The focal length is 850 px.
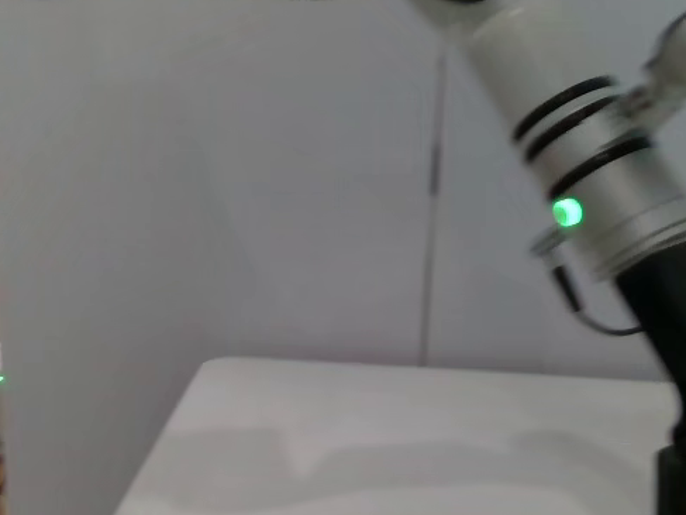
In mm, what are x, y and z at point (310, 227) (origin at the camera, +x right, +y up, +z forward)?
(-30, 27, 778)

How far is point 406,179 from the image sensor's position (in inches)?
29.97

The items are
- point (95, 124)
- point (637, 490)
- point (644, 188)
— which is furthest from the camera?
point (95, 124)

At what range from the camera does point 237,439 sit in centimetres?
63.7

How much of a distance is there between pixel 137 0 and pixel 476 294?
39.3 cm

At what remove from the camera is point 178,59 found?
74.7cm

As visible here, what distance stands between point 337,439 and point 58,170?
1.168 feet

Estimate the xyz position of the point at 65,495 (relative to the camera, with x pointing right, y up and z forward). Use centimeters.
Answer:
(-27.5, -23.6, 86.5)

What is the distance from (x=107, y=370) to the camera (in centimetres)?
81.8

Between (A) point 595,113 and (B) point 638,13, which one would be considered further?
(B) point 638,13

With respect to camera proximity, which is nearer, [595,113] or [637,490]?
[595,113]

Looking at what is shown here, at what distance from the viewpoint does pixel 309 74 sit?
74.4 centimetres

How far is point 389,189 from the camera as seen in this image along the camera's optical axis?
0.765 m

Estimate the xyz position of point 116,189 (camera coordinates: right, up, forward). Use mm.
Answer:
(-203, 61, 775)

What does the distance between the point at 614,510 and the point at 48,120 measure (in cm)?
56.5

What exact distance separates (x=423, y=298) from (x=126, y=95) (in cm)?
32.1

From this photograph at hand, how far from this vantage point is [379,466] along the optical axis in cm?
61.2

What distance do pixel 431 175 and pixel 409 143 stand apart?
0.035m

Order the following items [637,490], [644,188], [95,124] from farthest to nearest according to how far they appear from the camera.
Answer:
[95,124] → [637,490] → [644,188]

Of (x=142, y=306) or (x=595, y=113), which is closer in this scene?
(x=595, y=113)

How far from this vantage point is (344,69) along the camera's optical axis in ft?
2.429

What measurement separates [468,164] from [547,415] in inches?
9.02

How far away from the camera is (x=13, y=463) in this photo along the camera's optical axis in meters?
0.862
